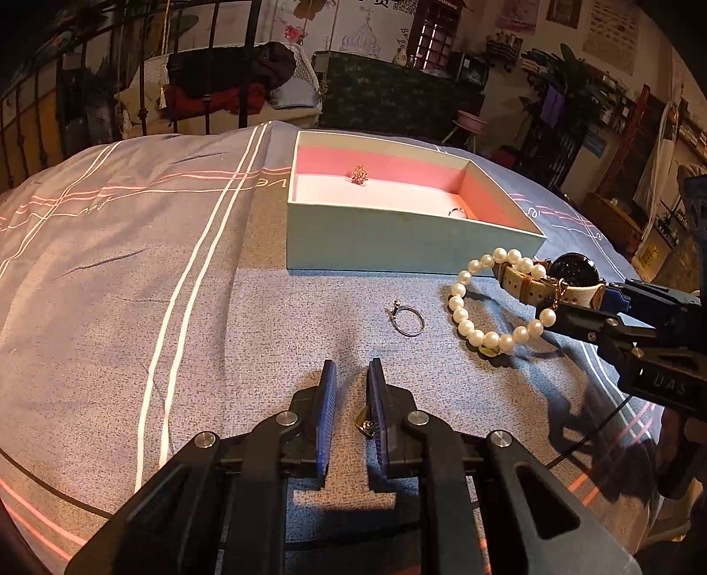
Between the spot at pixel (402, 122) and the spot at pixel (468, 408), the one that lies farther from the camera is the spot at pixel (402, 122).
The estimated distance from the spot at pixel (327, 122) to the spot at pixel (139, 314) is 246 centimetres.
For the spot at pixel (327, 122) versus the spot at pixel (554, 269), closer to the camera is the spot at pixel (554, 269).
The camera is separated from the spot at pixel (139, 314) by 13 centimetres.
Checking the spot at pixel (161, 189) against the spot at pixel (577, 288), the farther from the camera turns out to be the spot at pixel (161, 189).
